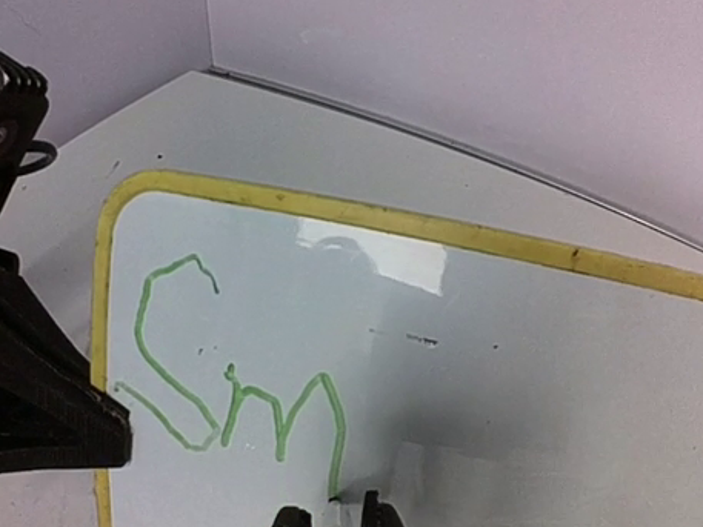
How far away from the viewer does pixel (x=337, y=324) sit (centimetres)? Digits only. 13.8
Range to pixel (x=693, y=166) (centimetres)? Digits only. 41.7
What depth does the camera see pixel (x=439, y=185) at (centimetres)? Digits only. 46.7
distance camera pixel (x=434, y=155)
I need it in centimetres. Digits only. 50.0
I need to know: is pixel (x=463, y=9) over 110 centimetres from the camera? No.
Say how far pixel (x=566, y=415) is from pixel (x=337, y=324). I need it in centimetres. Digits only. 6.5
